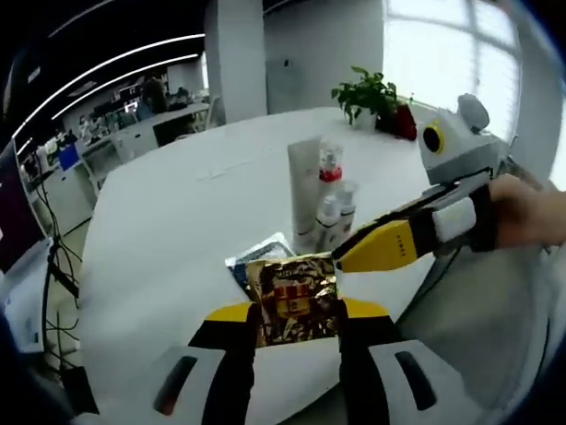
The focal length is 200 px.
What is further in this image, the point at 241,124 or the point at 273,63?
the point at 273,63

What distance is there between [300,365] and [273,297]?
0.527 feet

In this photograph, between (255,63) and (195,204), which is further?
(255,63)

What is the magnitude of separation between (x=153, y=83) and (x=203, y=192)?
13.319 feet

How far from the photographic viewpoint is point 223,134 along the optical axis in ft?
3.054

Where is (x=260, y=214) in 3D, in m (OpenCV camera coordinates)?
(-0.049, 0.004, 0.418)

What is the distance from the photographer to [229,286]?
0.944 ft

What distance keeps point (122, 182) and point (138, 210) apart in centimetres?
33.5

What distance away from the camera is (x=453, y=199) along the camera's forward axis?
0.296 ft

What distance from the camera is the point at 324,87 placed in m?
2.475

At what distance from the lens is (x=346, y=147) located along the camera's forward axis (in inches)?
27.95

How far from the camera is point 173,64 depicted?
335.3 centimetres

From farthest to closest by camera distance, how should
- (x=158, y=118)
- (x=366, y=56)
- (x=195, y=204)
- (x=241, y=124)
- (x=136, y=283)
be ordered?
(x=158, y=118)
(x=366, y=56)
(x=241, y=124)
(x=195, y=204)
(x=136, y=283)

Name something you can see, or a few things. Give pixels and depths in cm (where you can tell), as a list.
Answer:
- white table [173, 221]: 41.2 cm
- clear pump bottle [329, 166]
- gold sachet [293, 298]: 11.4 cm
- white tube [303, 189]: 27.1 cm

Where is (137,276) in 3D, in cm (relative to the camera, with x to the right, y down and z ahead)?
(-28.9, 12.6, 29.2)

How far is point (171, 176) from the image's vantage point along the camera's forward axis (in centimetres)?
59.5

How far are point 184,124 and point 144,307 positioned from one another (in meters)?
2.909

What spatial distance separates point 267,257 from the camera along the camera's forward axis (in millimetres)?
324
